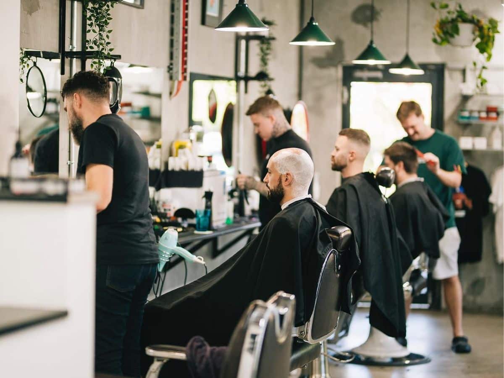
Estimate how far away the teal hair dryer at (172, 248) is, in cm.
548.8
